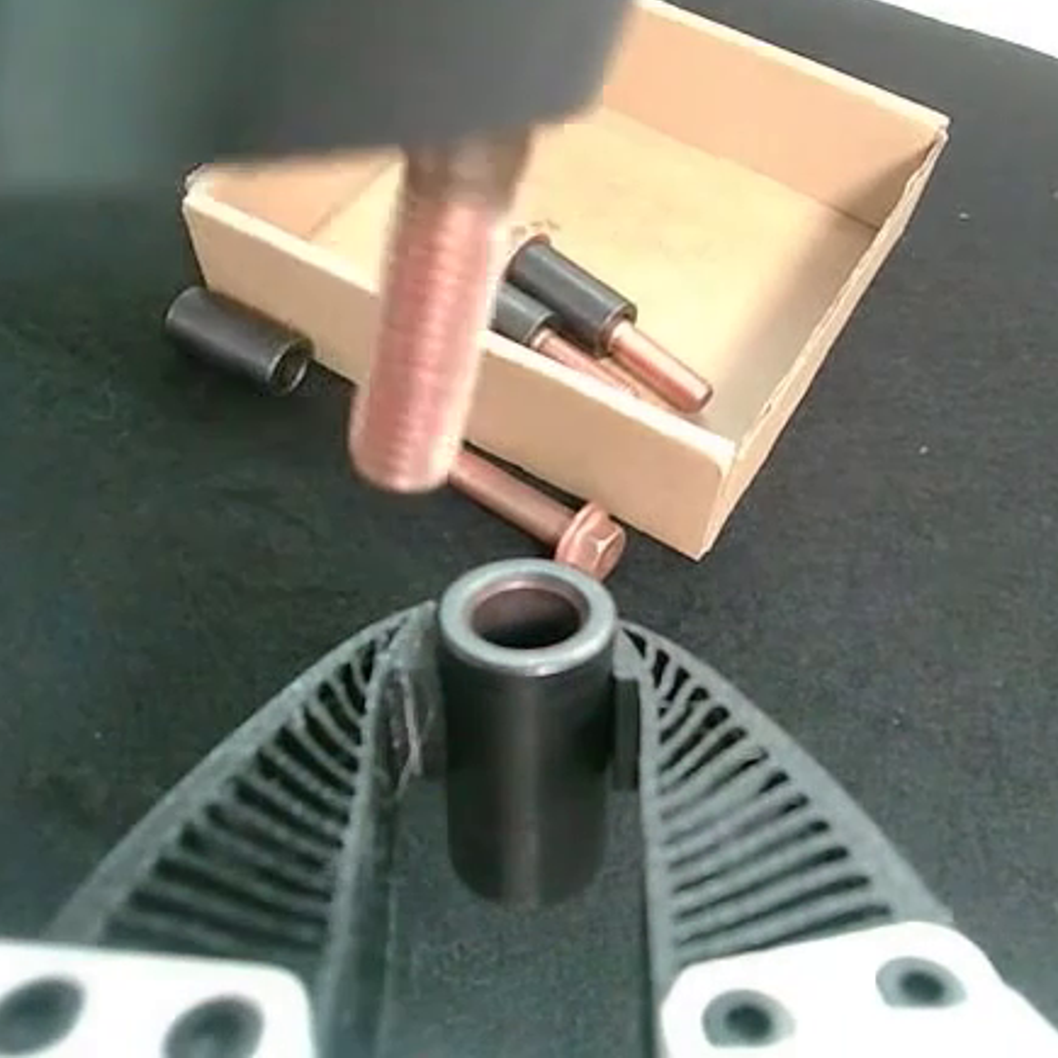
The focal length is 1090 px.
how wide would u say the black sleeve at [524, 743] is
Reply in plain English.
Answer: Something like 2 cm.
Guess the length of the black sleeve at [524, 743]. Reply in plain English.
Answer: 4 cm, roughly.
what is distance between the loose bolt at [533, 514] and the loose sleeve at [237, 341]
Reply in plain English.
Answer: 9 cm or so.
